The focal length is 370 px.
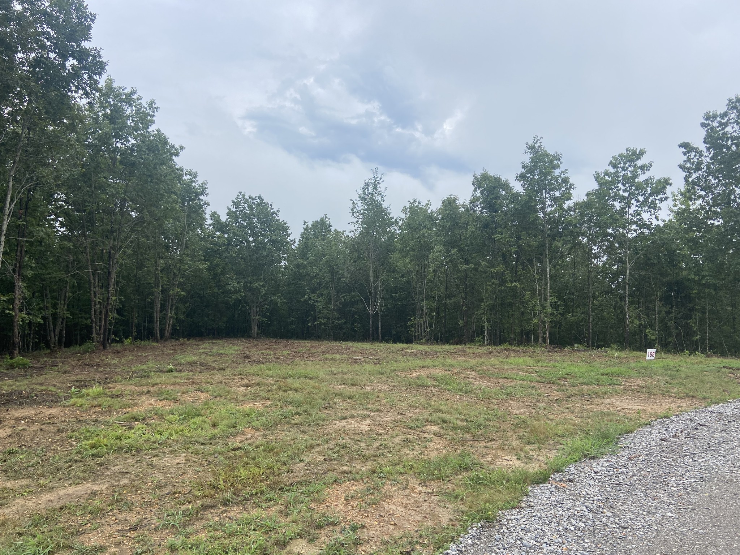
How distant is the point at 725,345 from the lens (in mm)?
26438

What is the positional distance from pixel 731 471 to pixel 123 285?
1282 inches

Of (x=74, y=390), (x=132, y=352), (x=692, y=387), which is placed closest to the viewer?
(x=74, y=390)

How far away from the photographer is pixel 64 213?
17.6 metres

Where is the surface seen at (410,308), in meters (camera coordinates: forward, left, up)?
(36.38, -3.95, -3.03)

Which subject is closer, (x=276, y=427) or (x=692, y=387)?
(x=276, y=427)

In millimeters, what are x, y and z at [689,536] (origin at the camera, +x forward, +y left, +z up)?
(3223, -2774, -2250)

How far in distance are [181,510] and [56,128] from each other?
1410 centimetres

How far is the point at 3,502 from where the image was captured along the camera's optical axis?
12.6 ft

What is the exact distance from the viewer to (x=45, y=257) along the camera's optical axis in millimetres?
19250

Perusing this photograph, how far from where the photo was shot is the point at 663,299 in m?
28.2

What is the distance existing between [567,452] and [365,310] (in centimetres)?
3064

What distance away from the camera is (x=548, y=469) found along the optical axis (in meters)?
4.79

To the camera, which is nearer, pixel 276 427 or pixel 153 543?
pixel 153 543

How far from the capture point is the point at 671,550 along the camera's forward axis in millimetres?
3020

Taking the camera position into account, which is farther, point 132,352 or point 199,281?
point 199,281

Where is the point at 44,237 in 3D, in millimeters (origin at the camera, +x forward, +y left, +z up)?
(14102, 12356, 1502)

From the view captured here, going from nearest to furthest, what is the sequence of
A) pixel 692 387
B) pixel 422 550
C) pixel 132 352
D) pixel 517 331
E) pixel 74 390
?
pixel 422 550 < pixel 74 390 < pixel 692 387 < pixel 132 352 < pixel 517 331

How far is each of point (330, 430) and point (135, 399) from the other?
15.1 ft

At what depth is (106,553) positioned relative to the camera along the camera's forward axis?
3084 mm

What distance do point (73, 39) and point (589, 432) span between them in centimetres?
1729

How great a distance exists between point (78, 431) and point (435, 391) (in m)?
7.55

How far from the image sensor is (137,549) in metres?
3.15
